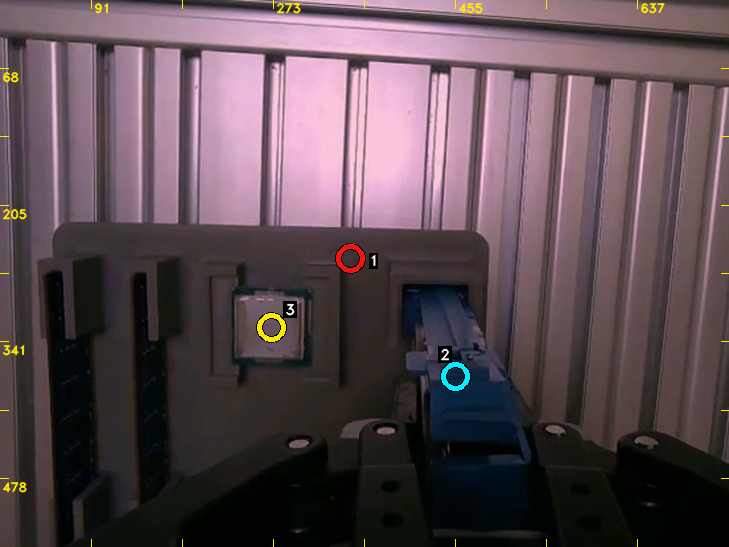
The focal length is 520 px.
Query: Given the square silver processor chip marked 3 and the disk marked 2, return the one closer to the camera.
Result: the disk
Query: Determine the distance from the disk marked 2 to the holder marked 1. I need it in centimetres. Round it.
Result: 11 cm
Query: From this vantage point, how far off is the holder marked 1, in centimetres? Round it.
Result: 25 cm
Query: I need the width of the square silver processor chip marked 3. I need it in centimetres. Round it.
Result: 4 cm
